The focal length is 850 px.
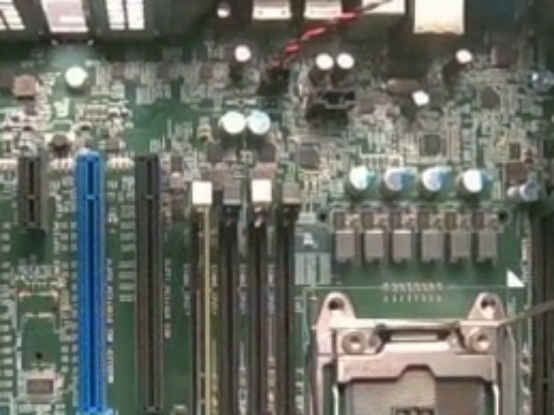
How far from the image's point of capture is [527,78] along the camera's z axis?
12.98 inches

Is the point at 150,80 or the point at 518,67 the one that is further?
the point at 518,67

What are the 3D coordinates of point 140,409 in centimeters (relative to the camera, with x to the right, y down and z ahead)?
(-4.8, 7.1, 28.7)

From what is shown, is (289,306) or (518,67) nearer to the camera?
(289,306)

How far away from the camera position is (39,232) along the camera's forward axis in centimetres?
29.5

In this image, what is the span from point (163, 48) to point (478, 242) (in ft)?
0.437

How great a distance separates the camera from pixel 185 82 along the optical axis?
0.311 m

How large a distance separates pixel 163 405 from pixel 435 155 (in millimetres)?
134

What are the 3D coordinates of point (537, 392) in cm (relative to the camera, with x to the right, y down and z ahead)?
(9.5, 6.8, 31.4)

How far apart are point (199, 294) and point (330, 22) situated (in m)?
0.099

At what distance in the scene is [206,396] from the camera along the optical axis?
290mm

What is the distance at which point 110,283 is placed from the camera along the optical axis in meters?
0.298

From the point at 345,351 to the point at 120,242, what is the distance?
0.089 metres

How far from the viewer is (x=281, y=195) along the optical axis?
0.963 feet

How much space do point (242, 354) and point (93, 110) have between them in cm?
10.3

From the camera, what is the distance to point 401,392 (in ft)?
1.003

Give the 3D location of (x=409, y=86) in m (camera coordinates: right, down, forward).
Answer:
(0.047, -0.043, 0.320)

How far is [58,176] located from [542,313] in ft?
0.598

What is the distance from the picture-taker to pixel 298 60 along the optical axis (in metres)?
0.317

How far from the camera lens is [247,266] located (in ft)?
0.999
